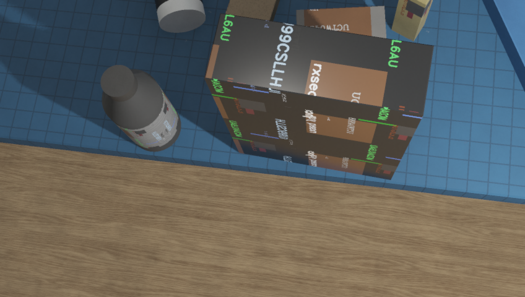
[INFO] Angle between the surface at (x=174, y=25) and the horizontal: 90 degrees
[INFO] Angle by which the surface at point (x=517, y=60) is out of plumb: 0 degrees
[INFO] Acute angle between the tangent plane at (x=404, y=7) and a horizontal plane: 90 degrees
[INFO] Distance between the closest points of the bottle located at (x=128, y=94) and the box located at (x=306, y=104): 68 mm
